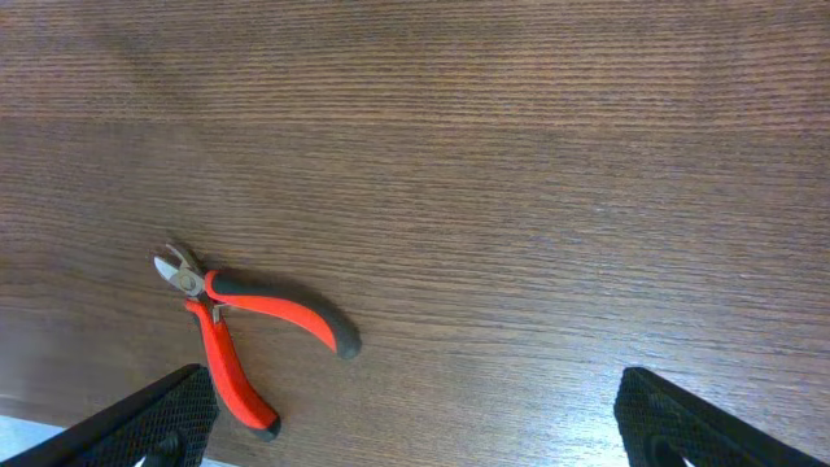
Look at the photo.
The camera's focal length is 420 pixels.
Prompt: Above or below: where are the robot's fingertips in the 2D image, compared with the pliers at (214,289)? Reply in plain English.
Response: The robot's fingertips appear below the pliers at (214,289) in the 2D image.

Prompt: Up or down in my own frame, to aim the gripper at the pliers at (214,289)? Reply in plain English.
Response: It's down.

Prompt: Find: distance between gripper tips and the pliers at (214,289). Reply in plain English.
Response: Around 0.145m to the pliers at (214,289).

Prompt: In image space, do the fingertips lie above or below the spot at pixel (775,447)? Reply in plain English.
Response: The fingertips appear above the spot at pixel (775,447) in the image.

